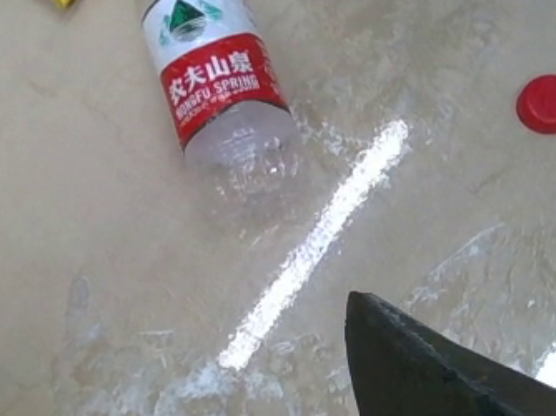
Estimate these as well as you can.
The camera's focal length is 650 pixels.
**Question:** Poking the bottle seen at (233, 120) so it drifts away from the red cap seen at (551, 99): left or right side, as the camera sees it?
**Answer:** right

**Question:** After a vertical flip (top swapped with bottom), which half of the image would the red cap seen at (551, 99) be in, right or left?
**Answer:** right

